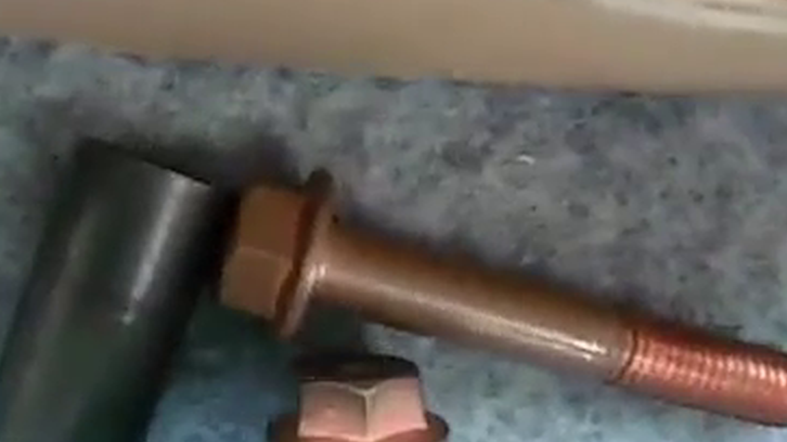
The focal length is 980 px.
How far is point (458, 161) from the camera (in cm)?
10.9
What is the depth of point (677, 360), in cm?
10.9
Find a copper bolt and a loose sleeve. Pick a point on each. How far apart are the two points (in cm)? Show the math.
Copper bolt: pixel (360, 421), depth ≈ 10.0 cm
Loose sleeve: pixel (105, 313), depth ≈ 10.0 cm
Gap in the image plane ≈ 2.8 cm
Depth gap = 10.0 − 10.0 = 0.0 cm
Total distance = √(gap in the image plane² + depth gap²) = √(2.8² + 0.0²) = 2.8 cm
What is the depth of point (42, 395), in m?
0.10
